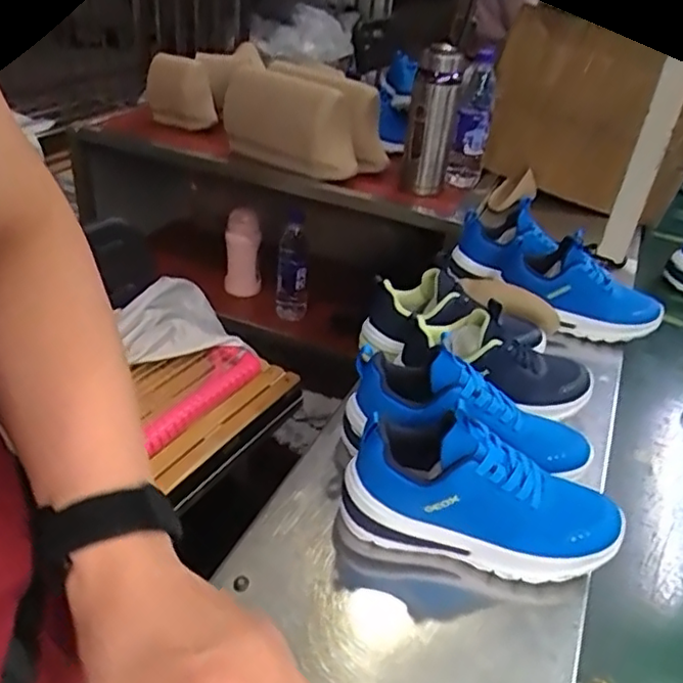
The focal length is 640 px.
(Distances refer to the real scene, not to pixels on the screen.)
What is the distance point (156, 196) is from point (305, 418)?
0.677m

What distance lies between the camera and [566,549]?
49.8 centimetres

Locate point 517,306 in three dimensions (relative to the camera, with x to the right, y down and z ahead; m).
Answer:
(0.220, -0.044, 0.803)

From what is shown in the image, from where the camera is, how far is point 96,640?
0.858 ft

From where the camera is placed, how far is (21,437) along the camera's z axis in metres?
0.300

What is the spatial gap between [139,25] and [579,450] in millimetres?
2368

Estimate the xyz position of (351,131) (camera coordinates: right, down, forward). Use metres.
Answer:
(0.017, -0.373, 1.146)

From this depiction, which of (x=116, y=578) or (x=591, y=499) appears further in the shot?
(x=591, y=499)

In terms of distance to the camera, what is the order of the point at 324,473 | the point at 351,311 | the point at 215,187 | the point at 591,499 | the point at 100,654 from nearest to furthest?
the point at 100,654 → the point at 591,499 → the point at 324,473 → the point at 351,311 → the point at 215,187

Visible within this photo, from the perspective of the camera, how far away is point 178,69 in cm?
124.2

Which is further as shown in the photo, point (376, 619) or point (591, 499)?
point (591, 499)

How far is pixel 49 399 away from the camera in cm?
30.1

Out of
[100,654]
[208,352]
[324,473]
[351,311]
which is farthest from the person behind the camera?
[351,311]

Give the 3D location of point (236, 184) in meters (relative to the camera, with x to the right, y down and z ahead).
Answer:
(-0.234, -0.351, 1.443)

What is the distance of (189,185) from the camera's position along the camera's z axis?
153.0 centimetres

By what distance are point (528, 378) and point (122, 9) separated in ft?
7.681

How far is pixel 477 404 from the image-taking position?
557 millimetres

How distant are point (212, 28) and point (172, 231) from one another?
1.019 metres

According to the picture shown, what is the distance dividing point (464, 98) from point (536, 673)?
855 millimetres

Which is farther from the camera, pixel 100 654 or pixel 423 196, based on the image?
pixel 423 196

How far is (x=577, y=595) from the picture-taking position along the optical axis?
0.517 meters

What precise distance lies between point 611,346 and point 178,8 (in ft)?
6.752

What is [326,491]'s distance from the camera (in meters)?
0.569
